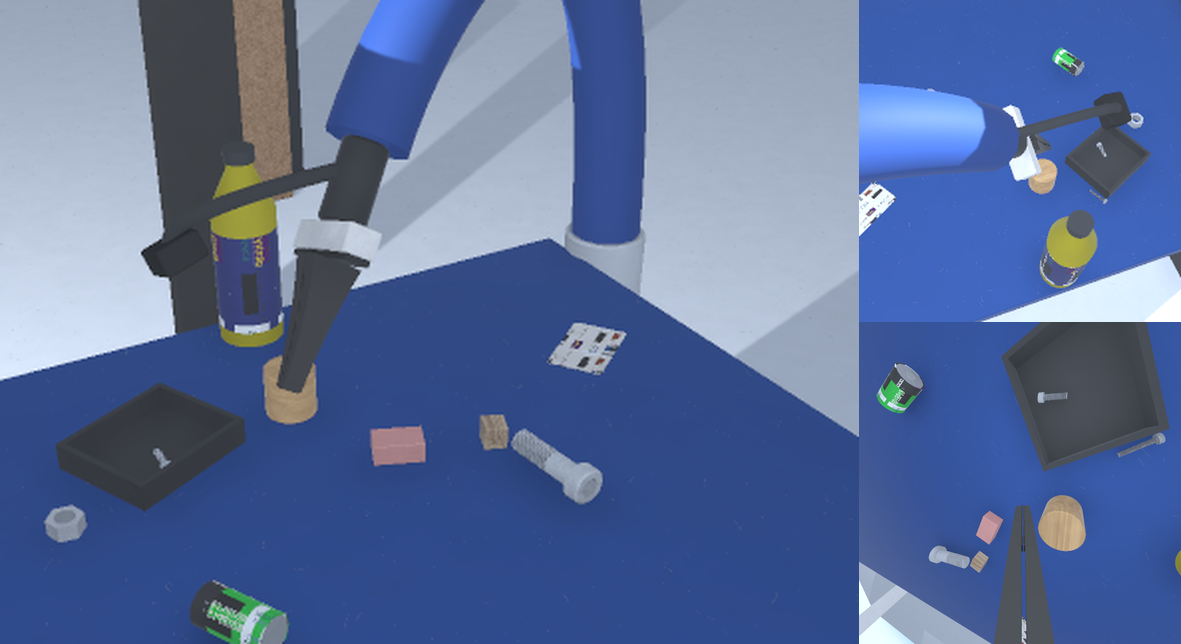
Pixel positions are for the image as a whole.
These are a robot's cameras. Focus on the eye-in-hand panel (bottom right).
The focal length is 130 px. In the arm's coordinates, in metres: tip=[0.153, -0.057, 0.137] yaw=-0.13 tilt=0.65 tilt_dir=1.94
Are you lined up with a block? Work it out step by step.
Block: pixel (989, 527)
Where the gripper would land if lowered vertically: (1034, 493)
Error right in the picture ≈ -0.065 m
Error up in the picture ≈ -0.057 m
Picture right, in the arm's axes = (cos(yaw), sin(yaw)) = (cos(-0.13), sin(-0.13)) = (0.992, -0.130)
Picture up, in the arm's axes = (-sin(yaw), cos(yaw)) = (0.130, 0.992)
Move = error right · picture right + error up · picture up = -0.065 · (0.992, -0.130) + (-0.057) · (0.130, 0.992) = (-0.072, -0.048) m
Target = tip + move = (0.153, -0.057) + (-0.072, -0.048) = (0.081, -0.105) m
Length of the move = √((-0.072)² + (-0.048)²) = 0.087 m
Lined up (within 0.02 m)? 0.087 ≥ 0.02, so no
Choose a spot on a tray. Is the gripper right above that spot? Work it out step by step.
Tray: pixel (1093, 385)
Where the gripper would land if lowered vertically: (1034, 493)
Error right in the picture ≈ 0.054 m
Error up in the picture ≈ 0.116 m
Picture right, in the arm's axes = (cos(yaw), sin(yaw)) = (cos(-0.13), sin(-0.13)) = (0.992, -0.130)
Picture up, in the arm's axes = (-sin(yaw), cos(yaw)) = (0.130, 0.992)
Move = error right · picture right + error up · picture up = 0.054 · (0.992, -0.130) + 0.116 · (0.130, 0.992) = (0.069, 0.108) m
Target = tip + move = (0.153, -0.057) + (0.069, 0.108) = (0.222, 0.051) m
Length of the move = √(0.069² + 0.108²) = 0.128 m
Lined up (within 0.02 m)? 0.128 ≥ 0.02, so no
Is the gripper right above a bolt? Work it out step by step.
Bolt: pixel (1051, 397)
Where the gripper would land if lowered vertically: (1034, 493)
Error right in the picture ≈ 0.017 m
Error up in the picture ≈ 0.109 m
Picture right, in the arm's axes = (cos(yaw), sin(yaw)) = (cos(-0.13), sin(-0.13)) = (0.992, -0.130)
Picture up, in the arm's axes = (-sin(yaw), cos(yaw)) = (0.130, 0.992)
Move = error right · picture right + error up · picture up = 0.017 · (0.992, -0.130) + 0.109 · (0.130, 0.992) = (0.031, 0.106) m
Target = tip + move = (0.153, -0.057) + (0.031, 0.106) = (0.184, 0.049) m
Length of the move = √(0.031² + 0.106²) = 0.110 m
Lined up (within 0.02 m)? 0.110 ≥ 0.02, so no
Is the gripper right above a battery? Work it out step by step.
Battery: pixel (900, 388)
Where the gripper would land if lowered vertically: (1034, 493)
Error right in the picture ≈ -0.179 m
Error up in the picture ≈ 0.136 m
Picture right, in the arm's axes = (cos(yaw), sin(yaw)) = (cos(-0.13), sin(-0.13)) = (0.992, -0.130)
Picture up, in the arm's axes = (-sin(yaw), cos(yaw)) = (0.130, 0.992)
Move = error right · picture right + error up · picture up = -0.179 · (0.992, -0.130) + 0.136 · (0.130, 0.992) = (-0.160, 0.158) m
Target = tip + move = (0.153, -0.057) + (-0.160, 0.158) = (-0.007, 0.101) m
Length of the move = √((-0.160)² + 0.158²) = 0.225 m
Lined up (within 0.02 m)? 0.225 ≥ 0.02, so no
